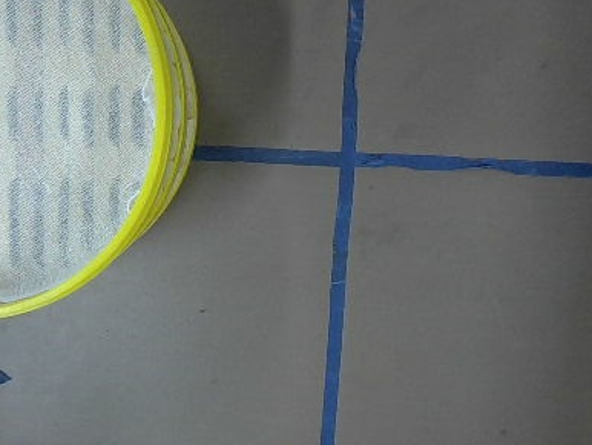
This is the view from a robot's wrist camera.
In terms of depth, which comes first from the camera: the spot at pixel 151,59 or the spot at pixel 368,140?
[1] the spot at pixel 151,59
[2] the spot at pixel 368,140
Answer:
[1]
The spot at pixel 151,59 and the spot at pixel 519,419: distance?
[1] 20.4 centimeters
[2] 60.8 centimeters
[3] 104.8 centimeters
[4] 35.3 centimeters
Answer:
[4]
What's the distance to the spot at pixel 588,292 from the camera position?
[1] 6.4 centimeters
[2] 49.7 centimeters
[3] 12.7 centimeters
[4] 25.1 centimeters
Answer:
[2]
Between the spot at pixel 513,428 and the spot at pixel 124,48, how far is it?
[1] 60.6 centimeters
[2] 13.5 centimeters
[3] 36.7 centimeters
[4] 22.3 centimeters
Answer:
[3]
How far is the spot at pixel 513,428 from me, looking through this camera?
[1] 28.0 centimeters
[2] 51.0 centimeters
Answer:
[2]
